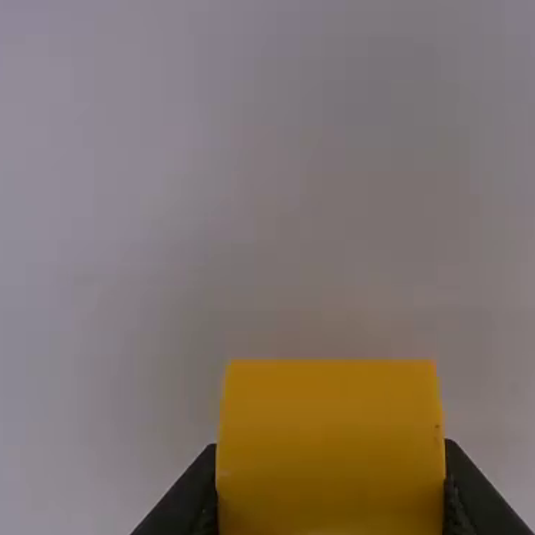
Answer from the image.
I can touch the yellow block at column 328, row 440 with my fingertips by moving 0.0 in to the right, 0.7 in up and 0.4 in back.
